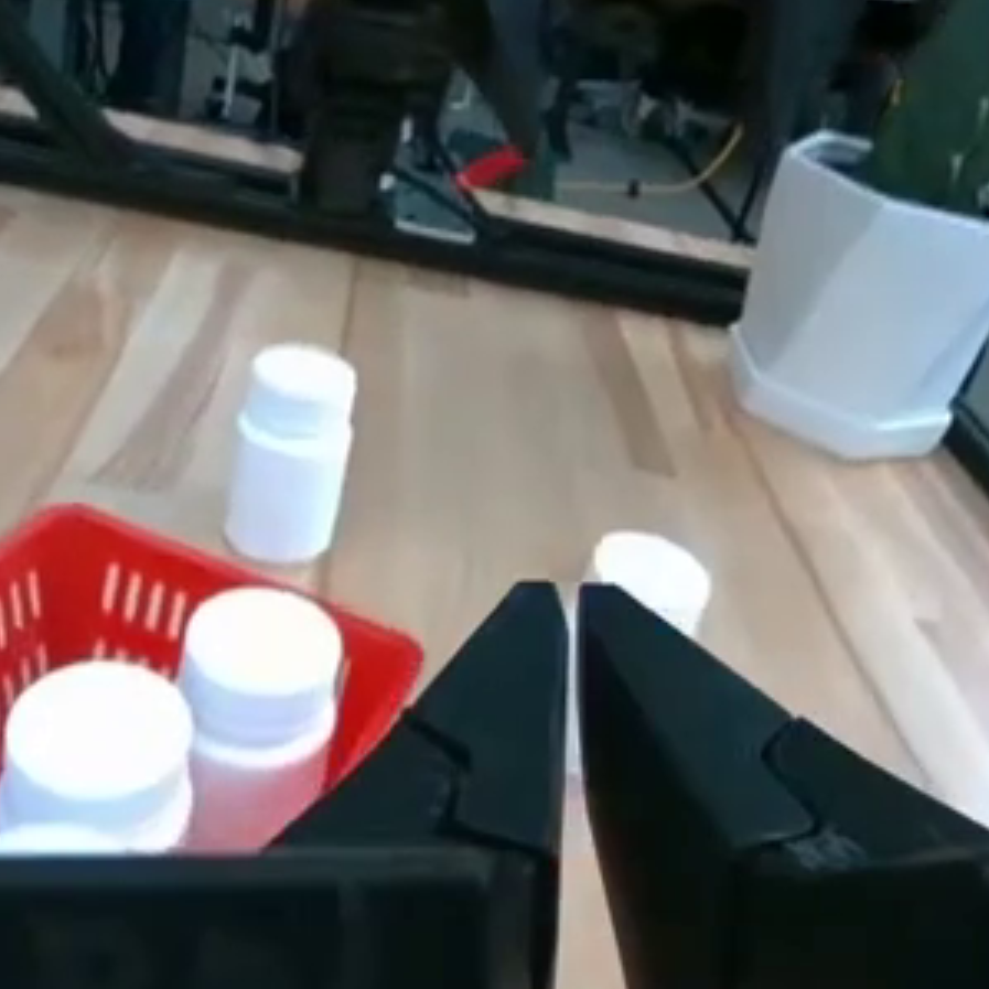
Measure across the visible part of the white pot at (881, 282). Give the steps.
Real size ~ 13.5 cm
Edges: (827, 447), (909, 202)
Size in pixels = sqrt((909 - 827)**2 + (447 - 202)**2) = 258 px
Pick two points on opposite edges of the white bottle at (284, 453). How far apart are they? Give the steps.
Real size ~ 3.7 cm
Edges: (238, 447), (347, 463)
Size in pixels = sqrt((347 - 238)**2 + (463 - 447)**2) = 110 px
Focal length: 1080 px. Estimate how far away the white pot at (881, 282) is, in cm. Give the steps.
Depth = focal length * real size / size in pixels = 1080 * 13.5 / 258 = 56.5 cm
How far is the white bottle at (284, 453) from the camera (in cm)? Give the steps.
Depth = focal length * real size / size in pixels = 1080 * 3.7 / 110 = 36.3 cm
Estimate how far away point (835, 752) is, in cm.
7.1
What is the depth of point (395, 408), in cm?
51.2
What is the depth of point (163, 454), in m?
0.434
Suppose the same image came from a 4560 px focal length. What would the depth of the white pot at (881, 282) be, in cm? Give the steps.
Depth = focal length * real size / size in pixels = 4560 * 13.5 / 258 = 238.6 cm
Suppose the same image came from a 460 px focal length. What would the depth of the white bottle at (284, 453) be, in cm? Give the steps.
Depth = focal length * real size / size in pixels = 460 * 3.7 / 110 = 15.5 cm
